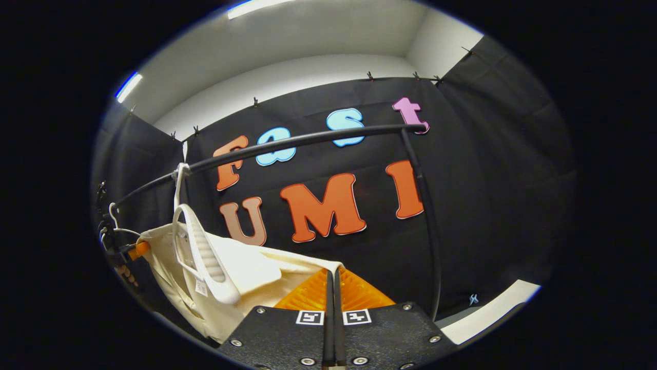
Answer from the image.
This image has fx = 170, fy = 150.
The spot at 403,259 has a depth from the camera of 736 millimetres.
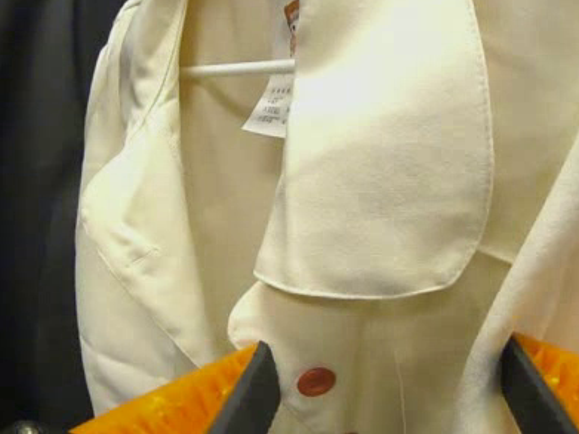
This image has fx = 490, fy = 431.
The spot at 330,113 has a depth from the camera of 149 millimetres.
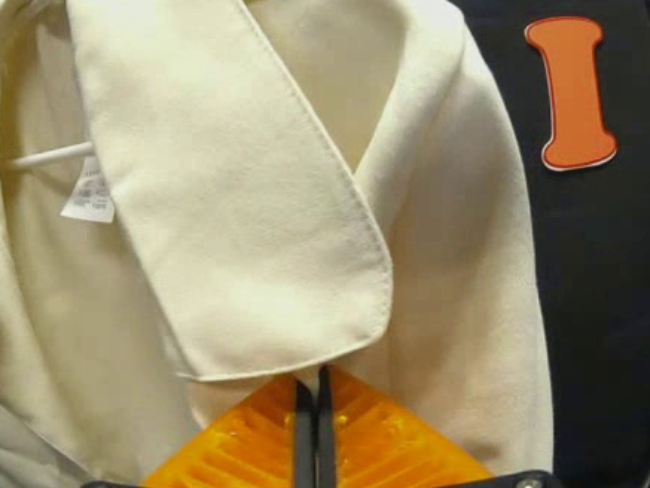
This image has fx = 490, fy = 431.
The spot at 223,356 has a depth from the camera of 124 millimetres.
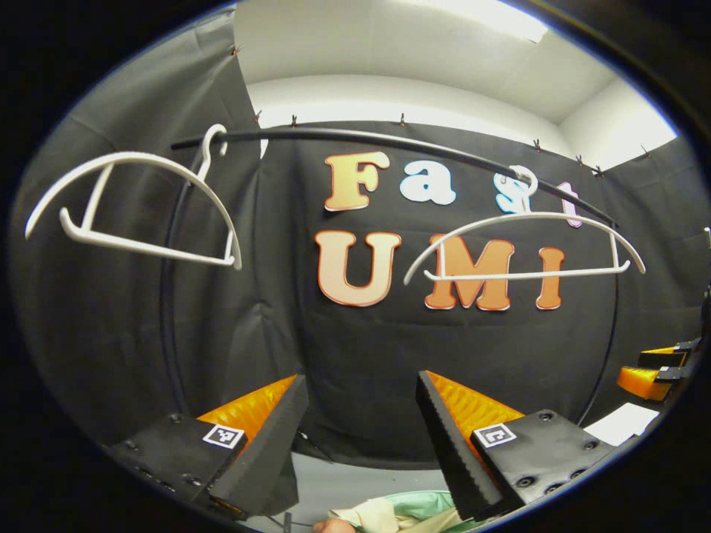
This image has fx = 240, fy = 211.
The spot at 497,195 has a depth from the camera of 903 millimetres.
